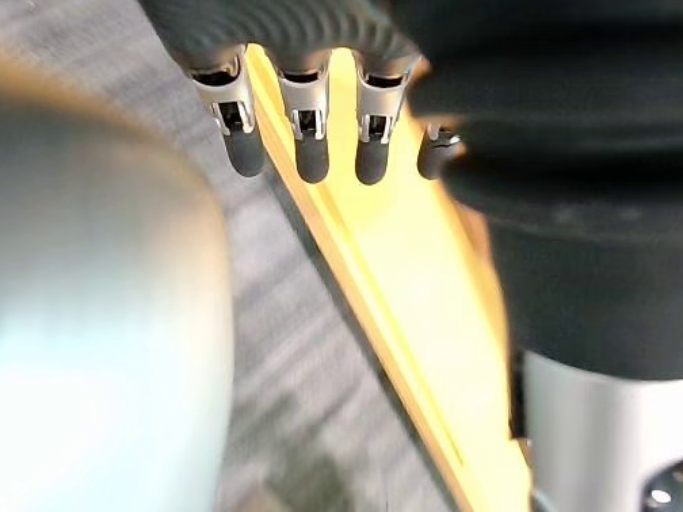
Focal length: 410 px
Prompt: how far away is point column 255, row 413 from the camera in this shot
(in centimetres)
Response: 61.2 cm.

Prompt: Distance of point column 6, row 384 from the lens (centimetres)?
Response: 7.0 cm.

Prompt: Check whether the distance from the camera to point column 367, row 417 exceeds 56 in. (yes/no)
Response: No.

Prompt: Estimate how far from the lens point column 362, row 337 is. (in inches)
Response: 27.5 in.

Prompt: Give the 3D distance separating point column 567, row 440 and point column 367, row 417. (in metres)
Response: 0.655 m.

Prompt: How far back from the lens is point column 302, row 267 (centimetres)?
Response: 62.4 cm.

